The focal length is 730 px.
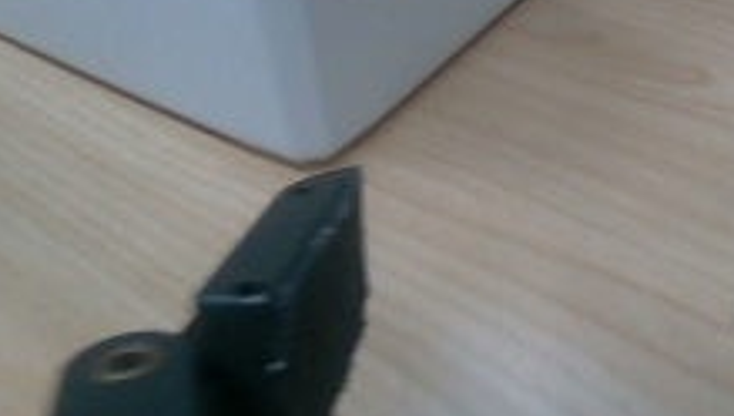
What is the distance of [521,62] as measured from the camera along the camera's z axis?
249 millimetres

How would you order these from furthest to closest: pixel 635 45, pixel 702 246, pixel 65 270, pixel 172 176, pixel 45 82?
pixel 45 82, pixel 635 45, pixel 172 176, pixel 65 270, pixel 702 246

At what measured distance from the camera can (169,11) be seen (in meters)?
0.206

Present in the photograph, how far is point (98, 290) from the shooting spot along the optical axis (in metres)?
0.198

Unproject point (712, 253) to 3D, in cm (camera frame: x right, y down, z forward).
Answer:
(9.0, 1.2, 17.9)

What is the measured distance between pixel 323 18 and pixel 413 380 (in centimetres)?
9.3

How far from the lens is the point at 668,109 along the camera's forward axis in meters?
0.221

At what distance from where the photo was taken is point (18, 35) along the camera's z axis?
0.914ft

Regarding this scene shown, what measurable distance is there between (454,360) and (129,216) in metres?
0.103

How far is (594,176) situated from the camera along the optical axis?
0.204 meters

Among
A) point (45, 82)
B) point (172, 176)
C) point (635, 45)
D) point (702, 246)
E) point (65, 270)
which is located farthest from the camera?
point (45, 82)

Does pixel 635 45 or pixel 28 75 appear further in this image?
pixel 28 75

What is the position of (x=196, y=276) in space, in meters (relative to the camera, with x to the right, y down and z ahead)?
(-0.043, 0.017, 0.197)

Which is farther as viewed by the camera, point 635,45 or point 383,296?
point 635,45

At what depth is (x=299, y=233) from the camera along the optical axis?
85 mm

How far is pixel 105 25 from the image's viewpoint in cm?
23.2

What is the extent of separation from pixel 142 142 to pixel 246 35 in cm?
6.6

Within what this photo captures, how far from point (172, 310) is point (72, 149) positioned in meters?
0.080

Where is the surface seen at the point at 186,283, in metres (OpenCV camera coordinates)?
(-0.045, 0.019, 0.196)

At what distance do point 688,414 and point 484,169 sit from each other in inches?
3.59

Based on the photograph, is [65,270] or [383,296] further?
[65,270]

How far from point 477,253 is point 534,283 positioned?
0.018m

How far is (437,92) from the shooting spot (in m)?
0.242
